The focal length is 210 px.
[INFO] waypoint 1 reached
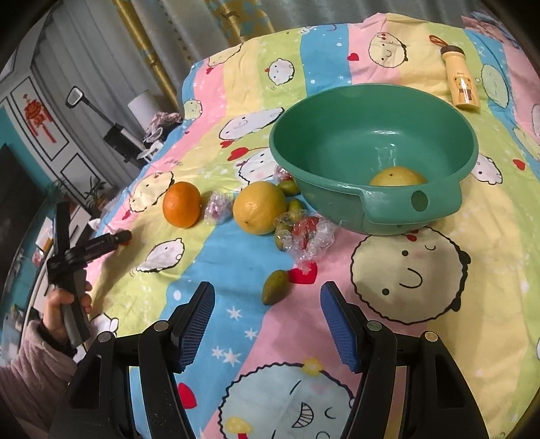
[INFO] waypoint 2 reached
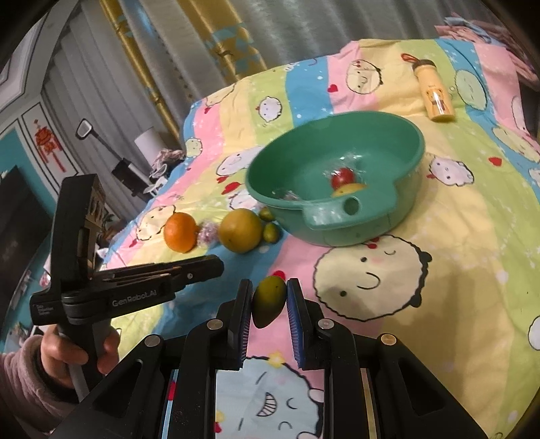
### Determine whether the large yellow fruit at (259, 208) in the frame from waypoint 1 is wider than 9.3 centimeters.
no

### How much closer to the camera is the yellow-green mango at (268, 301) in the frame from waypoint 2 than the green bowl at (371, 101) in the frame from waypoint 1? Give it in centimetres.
10.3 centimeters

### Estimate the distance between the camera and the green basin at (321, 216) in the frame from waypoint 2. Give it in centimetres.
14.0 centimeters

